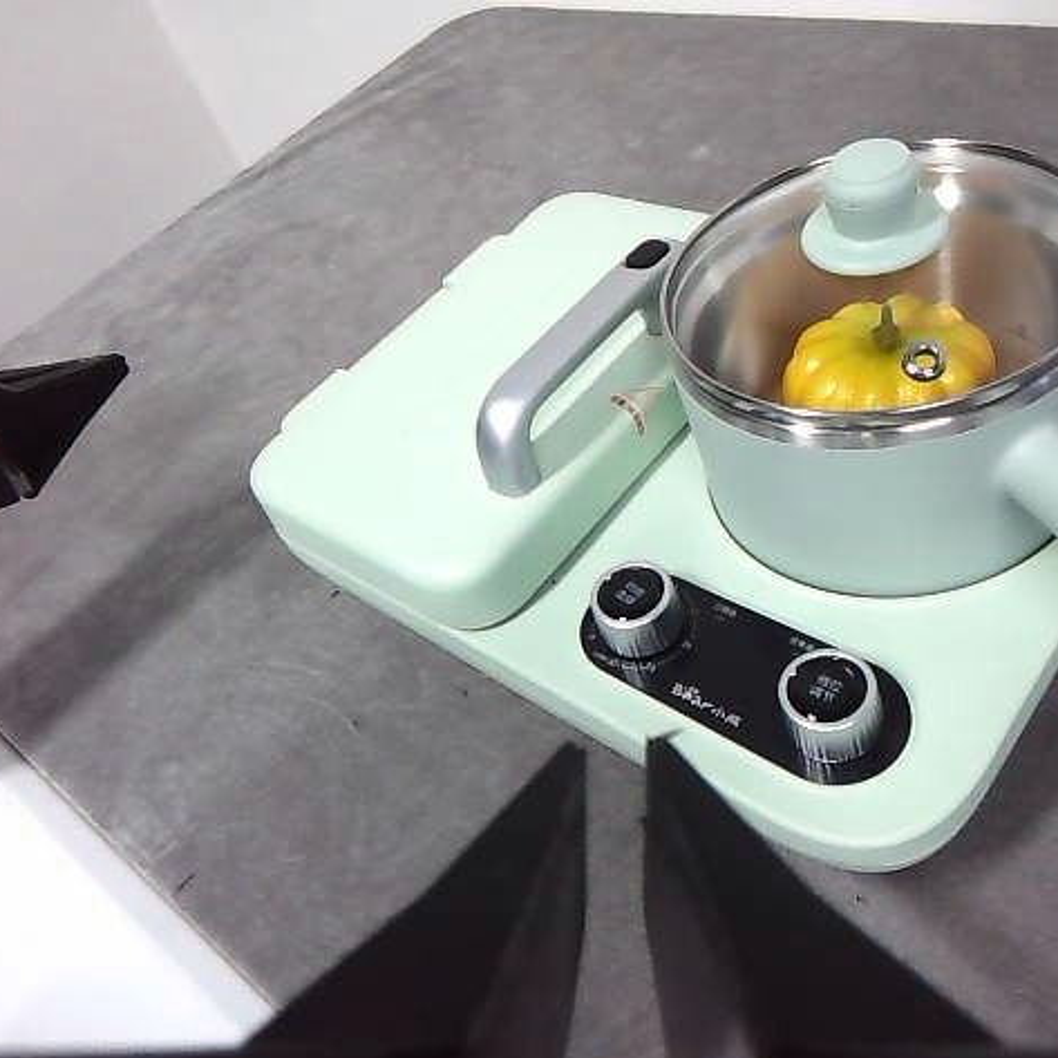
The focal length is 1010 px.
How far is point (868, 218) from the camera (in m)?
0.333
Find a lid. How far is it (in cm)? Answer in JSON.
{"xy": [983, 229], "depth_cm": 37.7}
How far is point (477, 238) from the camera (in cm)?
73.7
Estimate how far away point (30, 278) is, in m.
1.457
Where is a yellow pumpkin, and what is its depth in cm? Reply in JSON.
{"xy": [898, 352], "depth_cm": 36.0}
